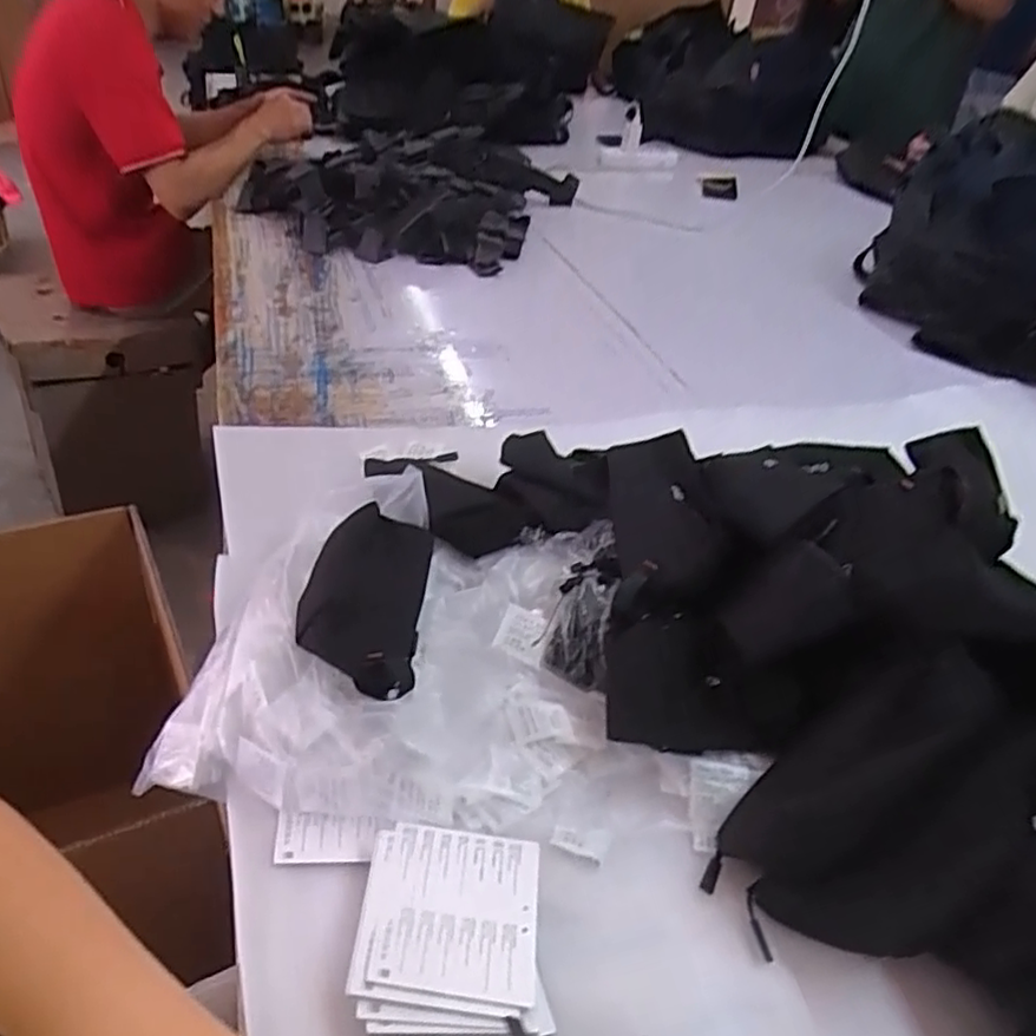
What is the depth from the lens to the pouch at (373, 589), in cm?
58.0
